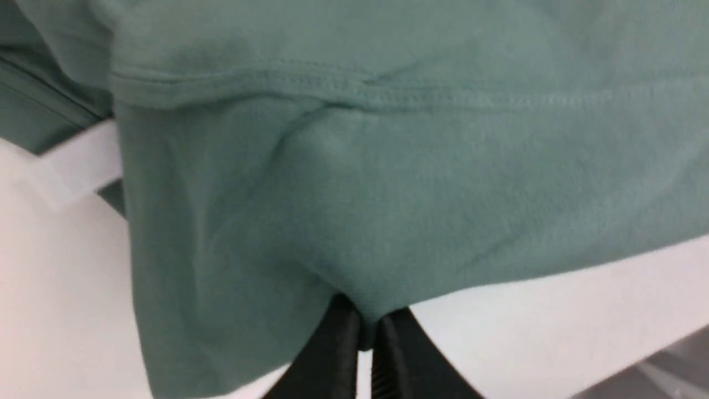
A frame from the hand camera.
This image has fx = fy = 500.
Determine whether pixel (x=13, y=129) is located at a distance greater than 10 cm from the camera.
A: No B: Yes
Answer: B
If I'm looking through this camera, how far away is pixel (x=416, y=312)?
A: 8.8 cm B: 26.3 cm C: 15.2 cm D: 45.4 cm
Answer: B
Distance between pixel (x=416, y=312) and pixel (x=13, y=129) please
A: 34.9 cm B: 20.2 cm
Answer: B
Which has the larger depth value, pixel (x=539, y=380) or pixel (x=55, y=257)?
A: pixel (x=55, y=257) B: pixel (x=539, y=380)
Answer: B
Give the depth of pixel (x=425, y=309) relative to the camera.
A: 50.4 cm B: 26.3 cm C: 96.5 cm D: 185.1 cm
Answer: B
